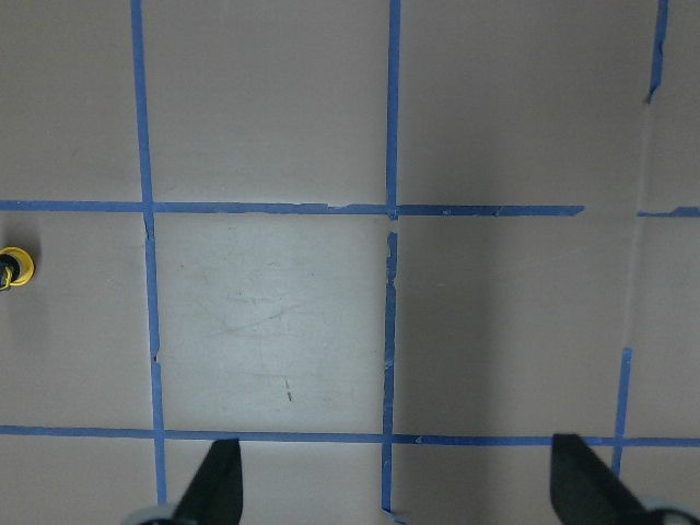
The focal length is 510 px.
Q: How far away from the viewer does the yellow button near (16,269) sit? Reply in plain English.
A: Looks like 49.3 centimeters.
Q: How far off is point (677,140) from whoever took this picture? Reply in plain English.
A: Estimated at 48.1 centimeters.
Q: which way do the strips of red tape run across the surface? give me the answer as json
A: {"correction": "the tape is blue, not red", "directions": ["roughly up and down", "roughly side to side"]}
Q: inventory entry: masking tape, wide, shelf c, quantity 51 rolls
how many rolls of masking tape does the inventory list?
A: it lists 51 rolls of masking tape.
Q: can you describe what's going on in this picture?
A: it's a view down onto a plain greyish surface marked into a rough grid with blue tape, with some gaps in the lines on the right. a small round yellow and black thing is partly cut off at the left edge. two dark gripper fingers poke in from the bottom.
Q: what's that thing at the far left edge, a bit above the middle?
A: a round yellow thing with a black middle
